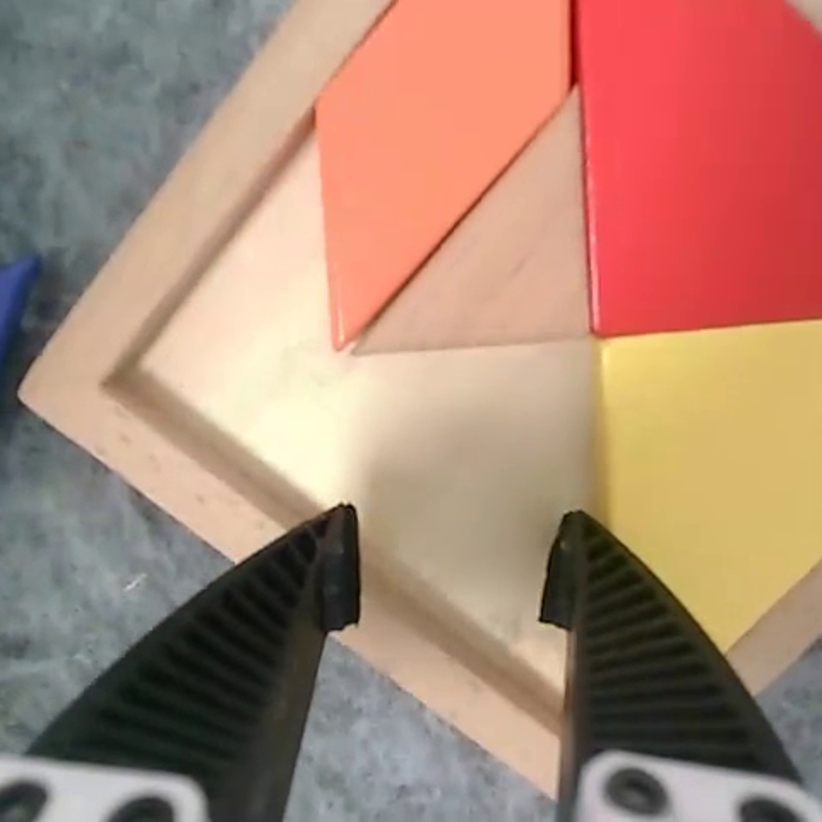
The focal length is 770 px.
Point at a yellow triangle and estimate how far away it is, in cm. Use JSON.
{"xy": [759, 446], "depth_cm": 12.2}
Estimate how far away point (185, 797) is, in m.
0.07
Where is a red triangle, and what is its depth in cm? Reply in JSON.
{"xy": [742, 156], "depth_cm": 11.5}
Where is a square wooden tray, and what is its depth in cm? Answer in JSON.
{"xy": [93, 386], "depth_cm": 12.1}
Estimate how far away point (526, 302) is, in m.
0.12
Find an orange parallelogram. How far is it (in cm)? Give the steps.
Pixel: (444, 139)
Edge pixels: (338, 73), (479, 198)
Apparent size = √((479 − 338)² + (198 − 73)²) = 188 px
Real size ≈ 2.7 cm
Distance from the camera = focal length × real size / apparent size = 770 × 2.7 / 188 = 11.1 cm
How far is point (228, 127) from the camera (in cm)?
11.3
